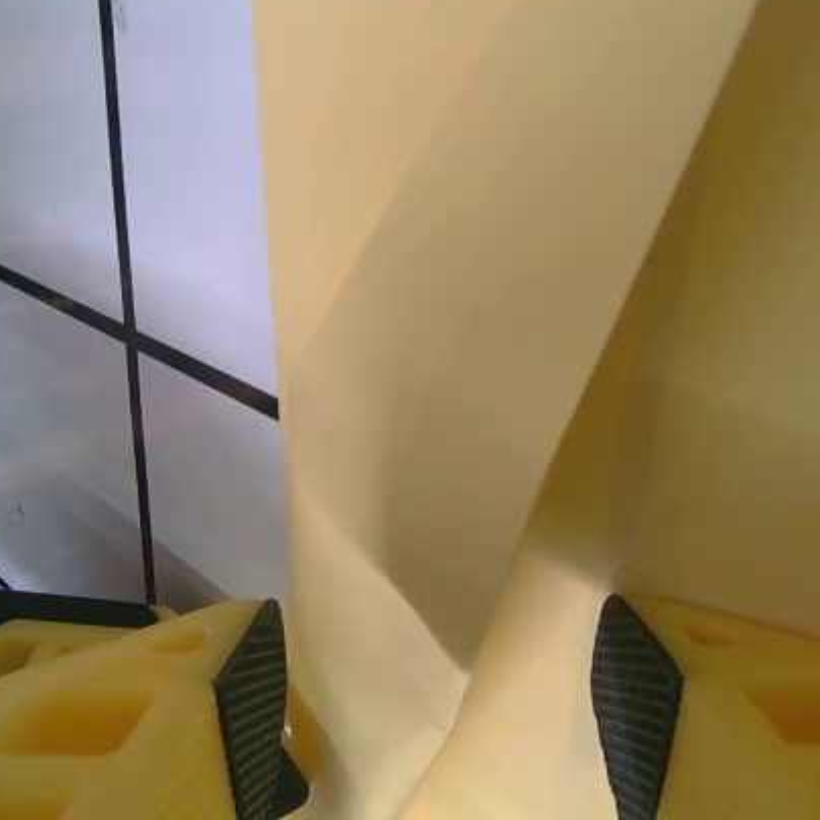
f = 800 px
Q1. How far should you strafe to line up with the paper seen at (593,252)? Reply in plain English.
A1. Maybe 1.5 centimetres to the right.

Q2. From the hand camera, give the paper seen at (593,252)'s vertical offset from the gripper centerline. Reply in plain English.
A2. Approximately 4.4 centimetres up.

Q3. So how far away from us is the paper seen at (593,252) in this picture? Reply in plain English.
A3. I'd estimate 8.2 centimetres.

